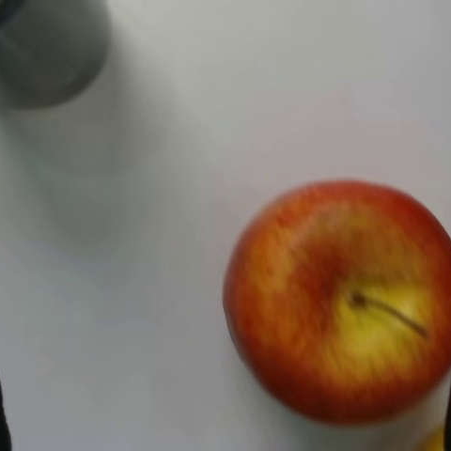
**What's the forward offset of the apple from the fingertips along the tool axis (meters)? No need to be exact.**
0.05 metres from the fingertips.

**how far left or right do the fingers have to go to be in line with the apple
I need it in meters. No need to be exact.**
0.03 metres right.

